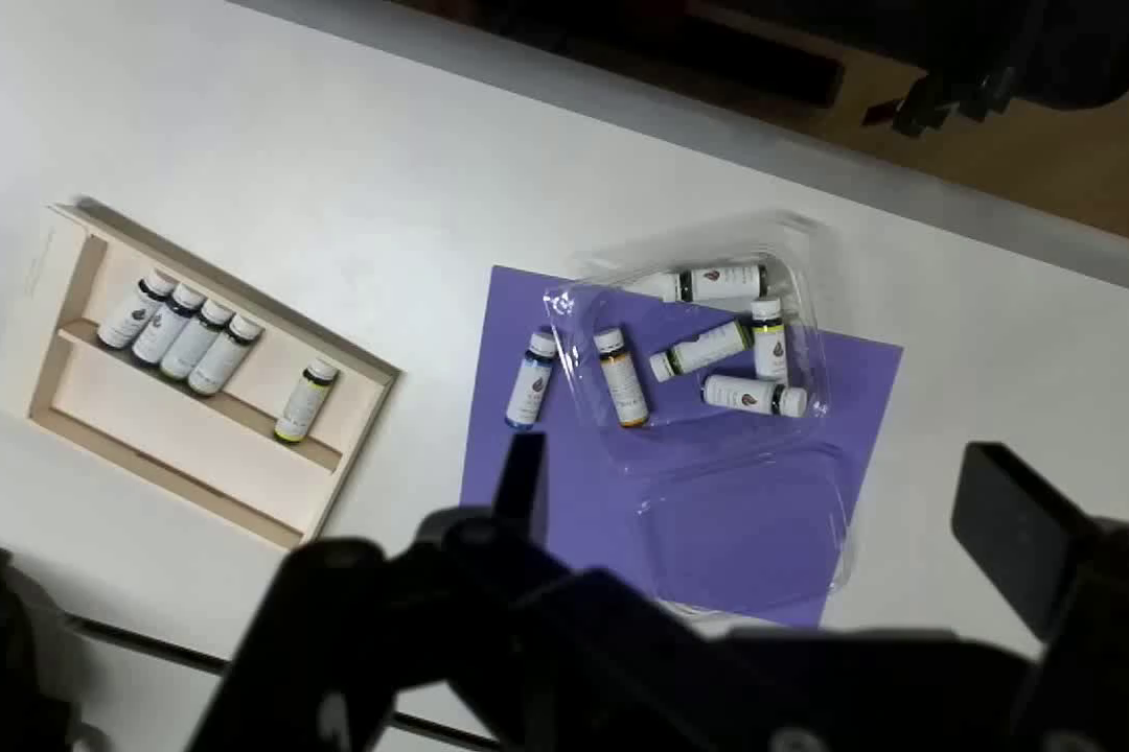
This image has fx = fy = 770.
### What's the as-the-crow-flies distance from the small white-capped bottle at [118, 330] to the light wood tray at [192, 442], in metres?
0.109 metres

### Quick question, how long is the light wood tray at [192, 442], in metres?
0.286 metres

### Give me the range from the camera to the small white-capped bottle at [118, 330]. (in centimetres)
60.7 centimetres

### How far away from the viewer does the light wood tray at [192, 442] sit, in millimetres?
653 millimetres

